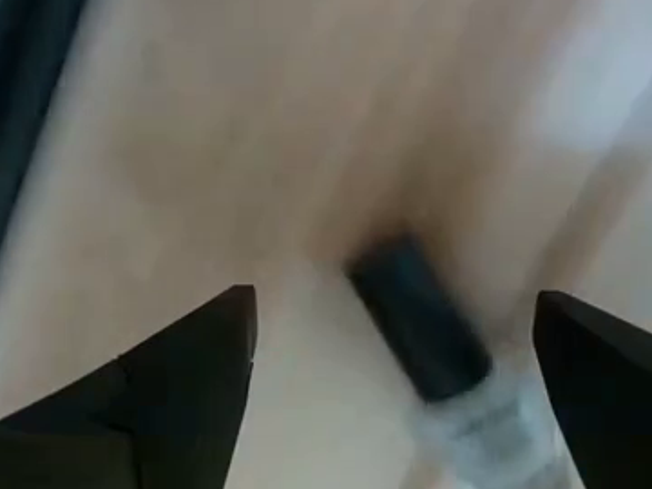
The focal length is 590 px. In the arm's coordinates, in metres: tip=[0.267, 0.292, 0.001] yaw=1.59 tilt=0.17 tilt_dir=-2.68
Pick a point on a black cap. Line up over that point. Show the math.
Black cap: pixel (450, 373)
Spot straight below the gripper: (393, 281)
Gap right in the image ~ 0.013 m
Gap up in the image ~ -0.020 m
Image right, in the arm's axes = (cos(yaw), sin(yaw)) = (cos(1.59), sin(1.59)) = (-0.019, 1.000)
Image up, in the arm's axes = (-sin(yaw), cos(yaw)) = (-1.000, -0.019)
Move = gap right * image right + gap up * image up = 0.013 * (-0.019, 1.000) + (-0.020) * (-1.000, -0.019) = (0.020, 0.013) m
New position = tip + move = (0.267, 0.292) + (0.020, 0.013) = (0.287, 0.305) m
Distance to move = sqrt(0.020**2 + 0.013**2) = 0.024 m
Lined up to begin with (within 0.02 m)? 0.024 >= 0.02, so no
